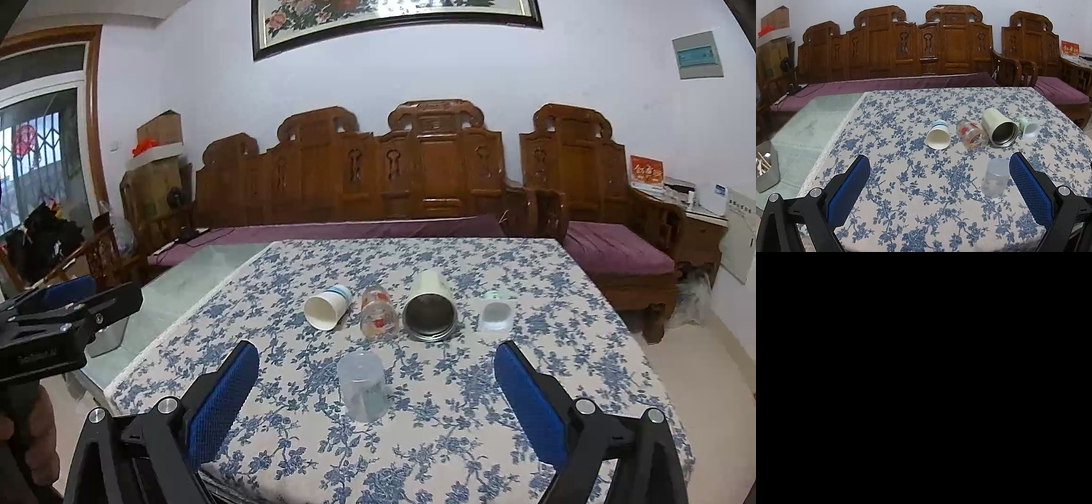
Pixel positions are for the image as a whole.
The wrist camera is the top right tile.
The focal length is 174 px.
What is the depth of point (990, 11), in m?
1.422
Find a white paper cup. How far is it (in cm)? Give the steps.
Position in the image: (938, 135)
Opposite edges: (930, 129), (950, 142)
Span in the image = √((950 - 930)² + (142 - 129)²) = 24 px
True span ≈ 7.0 cm
Distance = focal length × true span / span in the image = 174 × 7.0 / 24 = 50.8 cm
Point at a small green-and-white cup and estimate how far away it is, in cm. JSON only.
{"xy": [1028, 128], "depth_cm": 52.5}
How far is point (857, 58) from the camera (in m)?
1.492
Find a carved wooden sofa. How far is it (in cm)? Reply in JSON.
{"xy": [912, 50], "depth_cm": 149.6}
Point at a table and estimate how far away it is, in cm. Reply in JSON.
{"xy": [912, 196], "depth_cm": 35.4}
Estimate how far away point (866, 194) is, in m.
0.350
